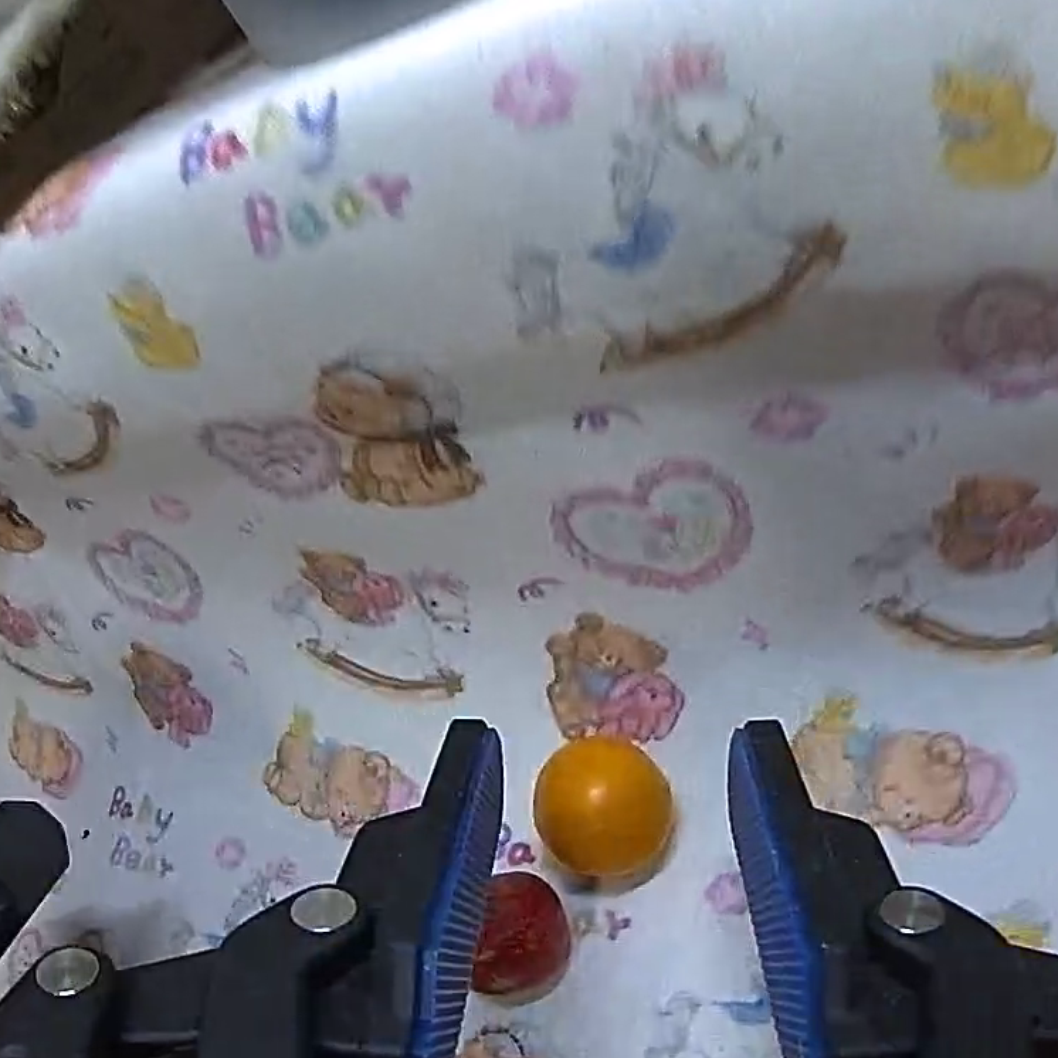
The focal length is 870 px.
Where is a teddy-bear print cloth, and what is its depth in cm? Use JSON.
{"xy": [977, 315], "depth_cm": 11.4}
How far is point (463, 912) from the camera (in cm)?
8.6
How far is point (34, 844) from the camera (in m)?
0.138
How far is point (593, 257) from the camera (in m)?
0.115
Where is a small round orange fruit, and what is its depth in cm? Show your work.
Position in the image: (599, 794)
Opposite edges: (533, 807), (674, 807)
Apparent size = 674 − 533 = 141 px
Actual size ≈ 2.7 cm
Depth = focal length × actual size ÷ apparent size = 870 × 2.7 ÷ 141 = 16.7 cm
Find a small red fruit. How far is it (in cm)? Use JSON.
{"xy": [528, 936], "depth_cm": 15.0}
